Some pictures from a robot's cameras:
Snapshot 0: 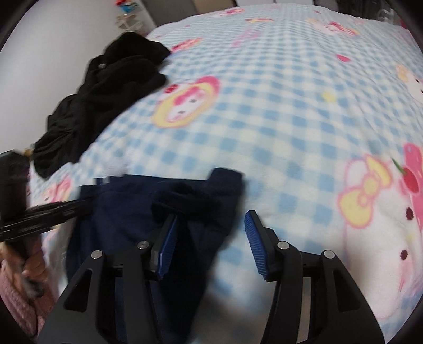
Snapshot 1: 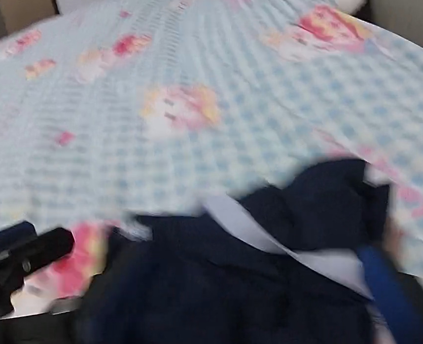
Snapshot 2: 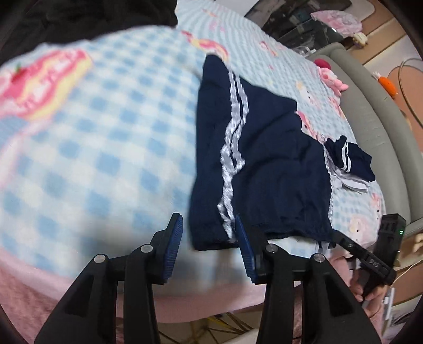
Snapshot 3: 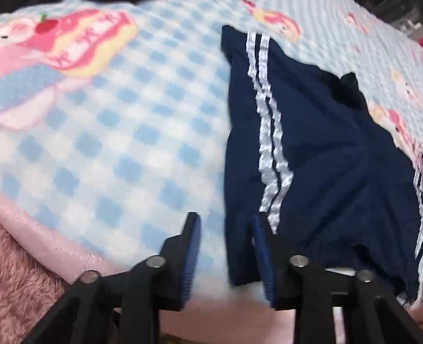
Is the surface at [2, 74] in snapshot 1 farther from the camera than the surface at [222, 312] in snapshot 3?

yes

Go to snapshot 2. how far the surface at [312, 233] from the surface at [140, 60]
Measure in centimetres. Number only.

32.1

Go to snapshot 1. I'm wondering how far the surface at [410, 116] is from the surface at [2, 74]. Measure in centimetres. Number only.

106.5

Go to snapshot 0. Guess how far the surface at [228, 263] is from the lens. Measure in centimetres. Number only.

9.9

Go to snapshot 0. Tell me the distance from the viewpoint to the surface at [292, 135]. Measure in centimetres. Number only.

13.1

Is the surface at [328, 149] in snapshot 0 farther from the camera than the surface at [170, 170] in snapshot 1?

no

